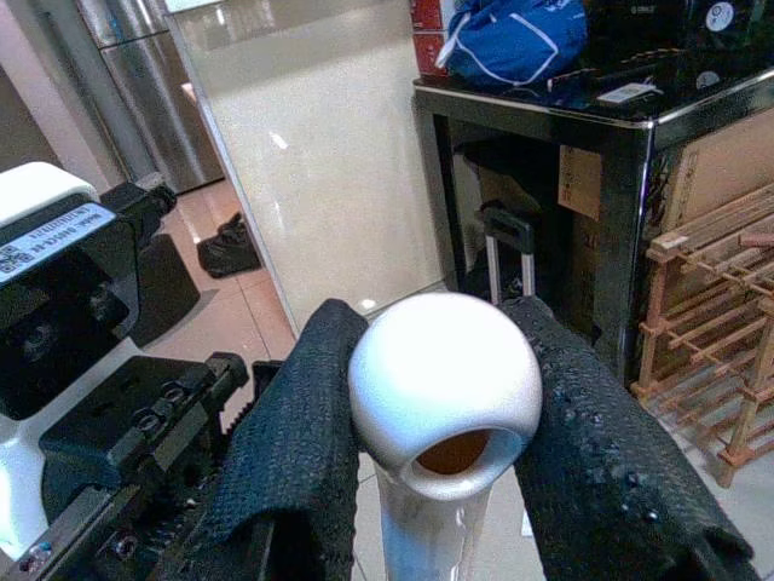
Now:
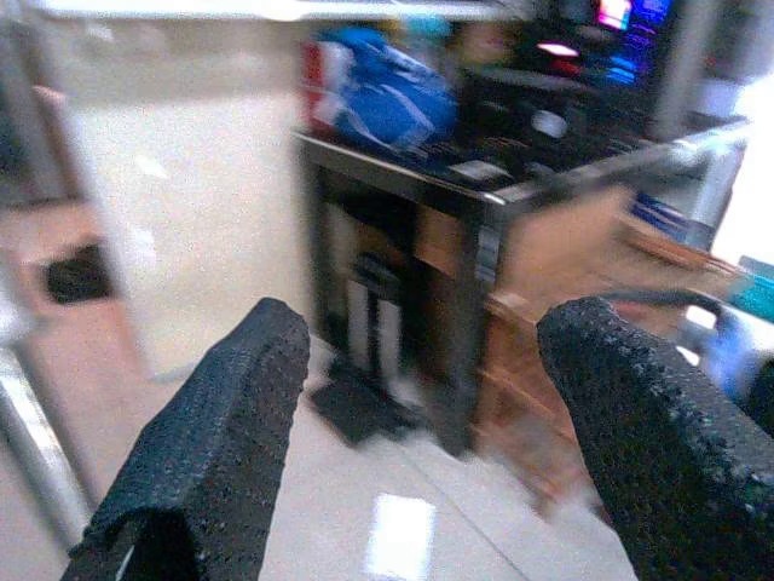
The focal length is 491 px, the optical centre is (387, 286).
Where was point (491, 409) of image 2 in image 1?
[652, 365]
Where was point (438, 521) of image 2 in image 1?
hidden
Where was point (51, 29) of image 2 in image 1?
[172, 25]
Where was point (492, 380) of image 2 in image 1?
[653, 334]
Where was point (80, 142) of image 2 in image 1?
[213, 128]
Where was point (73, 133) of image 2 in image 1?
[206, 121]
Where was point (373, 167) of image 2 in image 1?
[497, 108]
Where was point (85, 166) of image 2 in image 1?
[220, 150]
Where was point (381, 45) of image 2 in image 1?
out of view
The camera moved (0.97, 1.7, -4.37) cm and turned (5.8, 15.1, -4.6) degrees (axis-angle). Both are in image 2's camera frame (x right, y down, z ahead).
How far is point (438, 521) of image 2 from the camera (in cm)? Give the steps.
Same point in image 1: hidden, so can't triangulate
Depth by eye ≈ 107.7 cm
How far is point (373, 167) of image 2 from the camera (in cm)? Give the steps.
Same point in image 1: (497, 108)
Lens distortion: small
Without the rotation = (497, 108) rotated by (-5.8, -15.1, 4.6) degrees = (376, 170)
Parallax in x = 376 − 373 = 3 px, too small to triangulate
Depth by eye ≈ 114.9 cm
